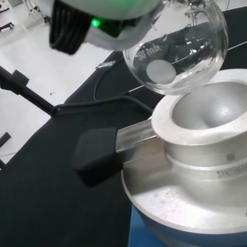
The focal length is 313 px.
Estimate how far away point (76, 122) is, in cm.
51.4
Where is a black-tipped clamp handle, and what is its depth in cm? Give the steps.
Pixel: (98, 155)
Edge pixels: (72, 163), (115, 151)
Size in pixels = √((115 - 72)² + (163 - 151)²) = 45 px
Real size ≈ 2.8 cm
Depth = focal length · real size / size in pixels = 313 · 2.8 / 45 = 19.5 cm
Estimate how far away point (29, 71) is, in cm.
349.2
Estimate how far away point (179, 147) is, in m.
0.17
